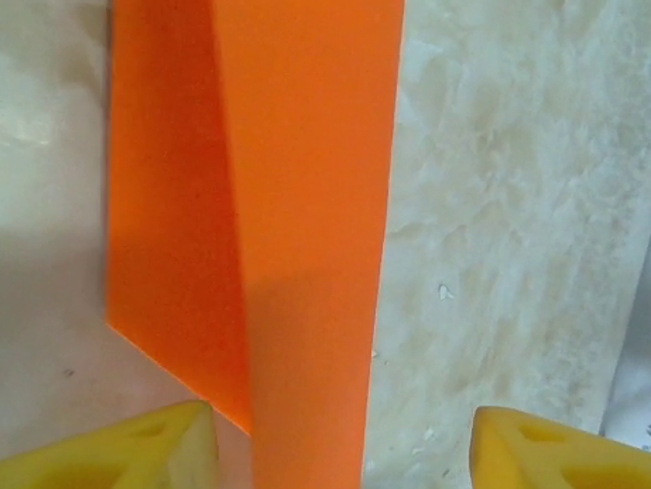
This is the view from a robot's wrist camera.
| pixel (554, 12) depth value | 260 millimetres |
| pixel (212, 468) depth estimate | 95 millimetres |
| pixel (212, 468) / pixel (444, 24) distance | 164 millimetres |
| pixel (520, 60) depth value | 245 millimetres |
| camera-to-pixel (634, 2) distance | 352 millimetres |
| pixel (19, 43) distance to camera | 97 millimetres |
